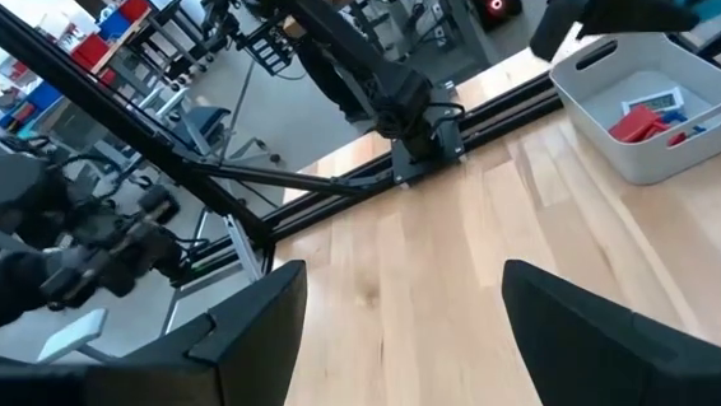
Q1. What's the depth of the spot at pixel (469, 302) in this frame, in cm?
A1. 50.0 cm.

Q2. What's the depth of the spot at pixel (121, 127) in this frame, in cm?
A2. 63.3 cm.

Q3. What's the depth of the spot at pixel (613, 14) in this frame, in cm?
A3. 31.6 cm.

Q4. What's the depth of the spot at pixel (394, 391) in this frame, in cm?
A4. 48.5 cm.

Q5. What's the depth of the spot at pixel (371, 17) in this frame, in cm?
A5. 296.4 cm.

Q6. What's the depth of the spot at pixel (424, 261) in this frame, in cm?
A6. 58.0 cm.

